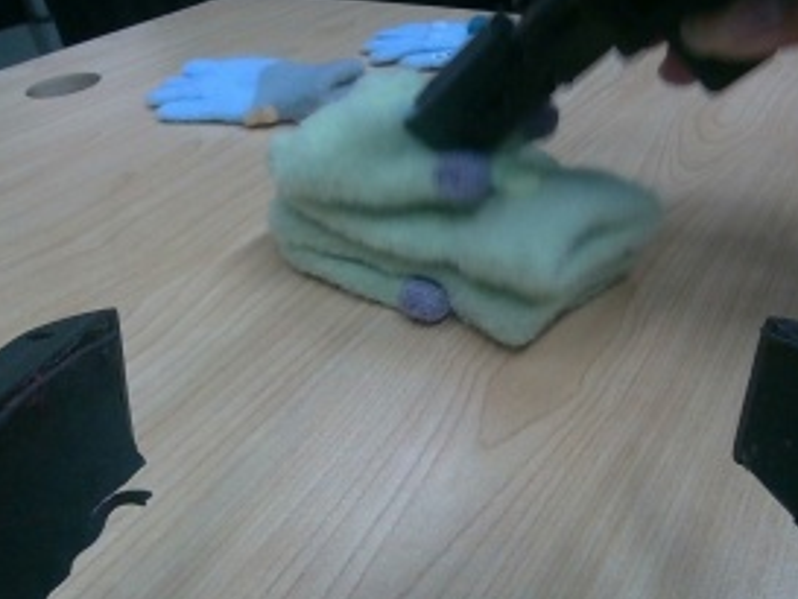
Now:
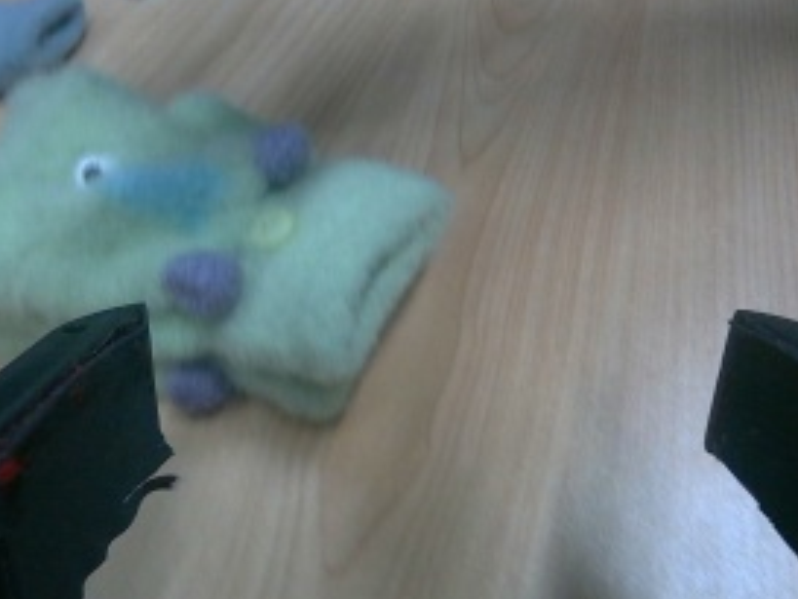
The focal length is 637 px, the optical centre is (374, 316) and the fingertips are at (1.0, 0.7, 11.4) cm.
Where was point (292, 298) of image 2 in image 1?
[524, 225]
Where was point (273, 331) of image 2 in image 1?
[503, 244]
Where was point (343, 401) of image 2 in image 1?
[532, 336]
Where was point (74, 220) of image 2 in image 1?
[379, 132]
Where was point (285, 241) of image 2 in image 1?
[526, 189]
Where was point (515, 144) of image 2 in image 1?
[697, 212]
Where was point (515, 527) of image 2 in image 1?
[644, 452]
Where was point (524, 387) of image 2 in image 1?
[671, 366]
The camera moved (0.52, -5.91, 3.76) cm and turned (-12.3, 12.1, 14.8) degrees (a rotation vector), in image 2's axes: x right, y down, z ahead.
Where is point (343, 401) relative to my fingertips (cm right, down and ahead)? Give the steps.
Match in image 1: (532, 336)
Lens distortion: small
Without the rotation = (532, 336) rotated by (12.3, -12.1, -14.8) degrees = (379, 177)
Disparity in y = 177 - 401 = -224 px
Pixels from centre = 177 - 316 = -139 px
Depth = (focal length × move down - pixels from centre × move ahead) / disparity = (637 × (-5.91) - (-139) × 3.76) / (-224) = (-3764.67 - (-522.64)) / (-224) = -3242.03 / (-224) = 14.5 cm
Right of the camera = (x - centre x) × depth / focal length = (343 - 374) × 14.5 / 637 = -0.7 cm
Down from the camera = (y - centre y) × depth / focal length = (401 - 316) × 14.5 / 637 = 1.9 cm
Offset = (right, down, depth) - fingertips = (-0.7, 1.9, 14.5) - (1.0, 0.7, 11.4) = (-1.7, 1.2, 3.1) cm
Between the fingers? no
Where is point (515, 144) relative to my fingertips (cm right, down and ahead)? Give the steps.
Match in image 1: (697, 212)
Lens distortion: small
Without the rotation = (697, 212) rotated by (12.3, -12.1, -14.8) degrees = (506, 15)
Disparity in y = 15 - 144 = -129 px
Pixels from centre = 15 - 316 = -301 px
Depth = (focal length × move down - pixels from centre × move ahead) / disparity = (637 × (-5.91) - (-301) × 3.76) / (-129) = (-3764.67 - (-1131.76)) / (-129) = -2632.91 / (-129) = 20.4 cm
Right of the camera = (x - centre x) × depth / focal length = (515 - 374) × 20.4 / 637 = 4.5 cm
Down from the camera = (y - centre y) × depth / focal length = (144 - 316) × 20.4 / 637 = -5.5 cm
Offset = (right, down, depth) - fingertips = (4.5, -5.5, 20.4) - (1.0, 0.7, 11.4) = (3.5, -6.2, 9.0) cm
Between the fingers? no
